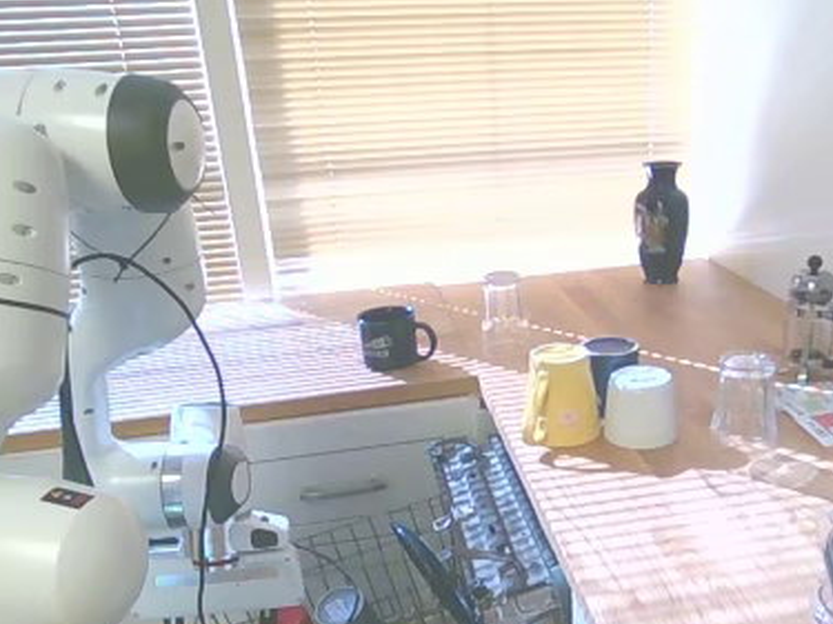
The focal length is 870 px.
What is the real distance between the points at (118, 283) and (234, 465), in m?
0.239
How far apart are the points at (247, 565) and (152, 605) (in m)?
0.117
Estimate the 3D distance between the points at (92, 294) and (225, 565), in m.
0.374
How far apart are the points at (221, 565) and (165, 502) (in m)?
0.150
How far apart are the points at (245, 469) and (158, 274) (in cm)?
26.8
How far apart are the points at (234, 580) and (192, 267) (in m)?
0.413
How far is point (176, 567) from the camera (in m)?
1.021
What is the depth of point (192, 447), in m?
0.918
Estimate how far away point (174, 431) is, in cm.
98.6
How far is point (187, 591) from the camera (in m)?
1.027
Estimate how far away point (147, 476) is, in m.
0.894
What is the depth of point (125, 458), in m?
0.902
